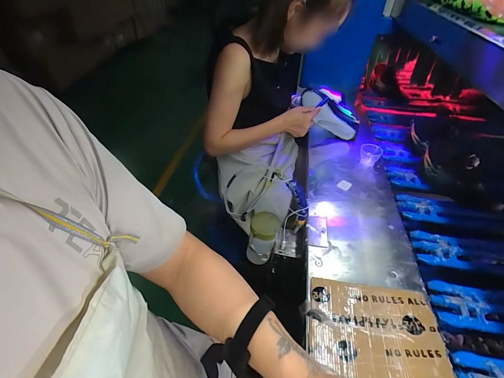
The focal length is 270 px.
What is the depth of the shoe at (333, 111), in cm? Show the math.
Opposite edges: (304, 89), (354, 138)
Physical size across the view ≈ 23.6 cm
Size in pixels = sqrt((354 - 304)^2 + (138 - 89)^2) = 70 px
Depth = focal length * physical size / size in pixels = 270 * 23.6 / 70 = 91.0 cm
